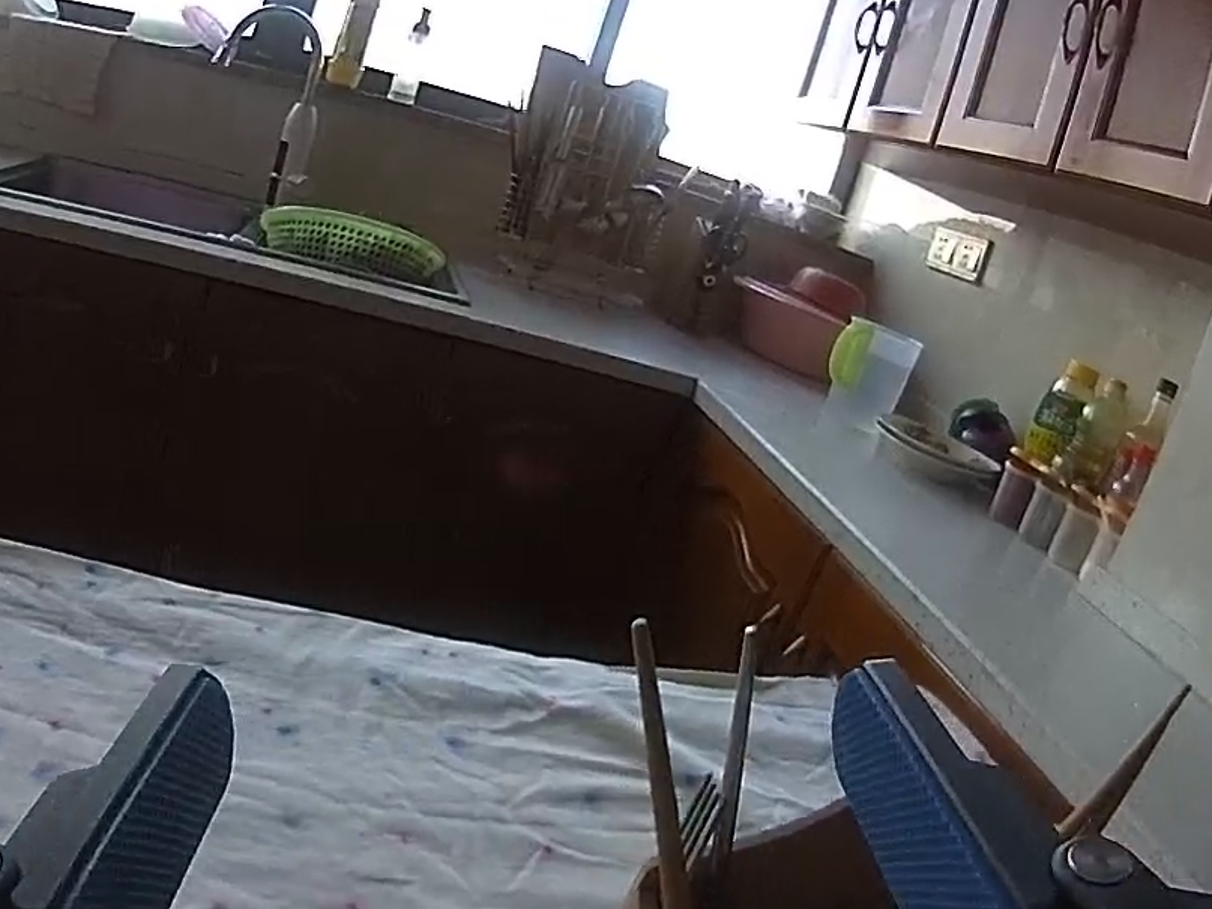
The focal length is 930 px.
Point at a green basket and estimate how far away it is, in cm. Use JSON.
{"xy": [322, 236], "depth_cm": 130.4}
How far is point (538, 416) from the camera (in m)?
1.326
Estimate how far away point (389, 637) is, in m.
0.559
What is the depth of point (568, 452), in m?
1.352
